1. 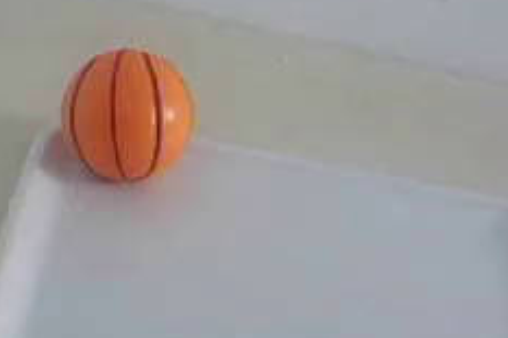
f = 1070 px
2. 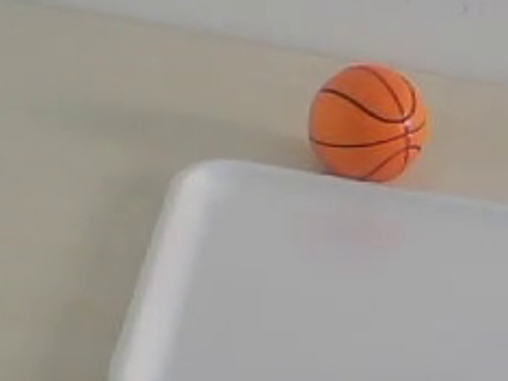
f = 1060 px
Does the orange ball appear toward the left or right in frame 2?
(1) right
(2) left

(1) right

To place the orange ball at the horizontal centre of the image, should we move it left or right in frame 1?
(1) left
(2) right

(2) right

